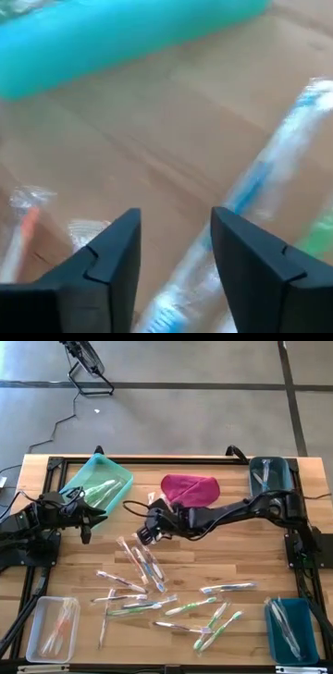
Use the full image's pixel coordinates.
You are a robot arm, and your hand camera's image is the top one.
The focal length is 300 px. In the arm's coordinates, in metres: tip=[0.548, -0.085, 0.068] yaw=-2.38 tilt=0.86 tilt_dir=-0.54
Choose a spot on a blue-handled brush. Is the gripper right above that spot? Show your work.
Blue-handled brush: at (256, 185)
Where the gripper would land: (207, 251)
Gap right in the image ≈ 0.032 m
Gap up in the image ≈ 0.037 m
Image right, in the arm's axes = (cos(yaw), sin(yaw)) = (cos(-2.38), sin(-2.38)) = (-0.724, -0.690)
Image up, in the arm's axes = (-sin(yaw), cos(yaw)) = (0.690, -0.724)
Move = gap right · image right + gap up · image up = 0.032 · (-0.724, -0.690) + 0.037 · (0.690, -0.724) = (0.002, -0.049) m
Goal = tip + move = (0.548, -0.085) + (0.002, -0.049) = (0.550, -0.134) m
Distance to move = √(0.002² + (-0.049)²) = 0.049 m
Lined up (within 0.02 m)? 0.049 ≥ 0.02, so no
